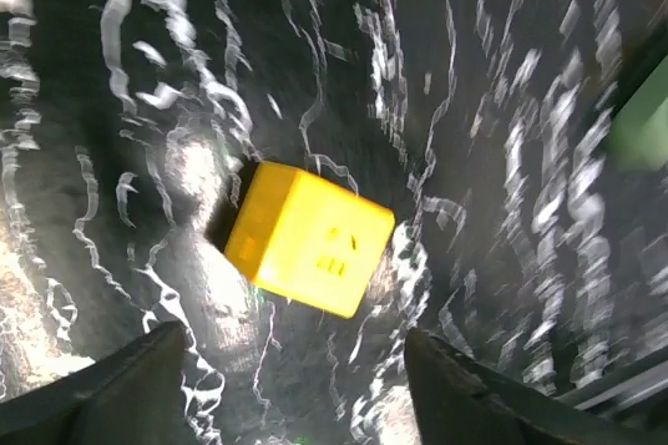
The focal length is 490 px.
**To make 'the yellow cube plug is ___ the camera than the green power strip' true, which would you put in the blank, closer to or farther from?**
closer to

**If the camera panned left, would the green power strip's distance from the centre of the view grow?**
yes

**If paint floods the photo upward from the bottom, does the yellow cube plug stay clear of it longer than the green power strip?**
no

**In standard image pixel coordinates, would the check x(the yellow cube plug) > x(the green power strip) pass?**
no

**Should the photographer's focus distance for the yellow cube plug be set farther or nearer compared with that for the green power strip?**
nearer

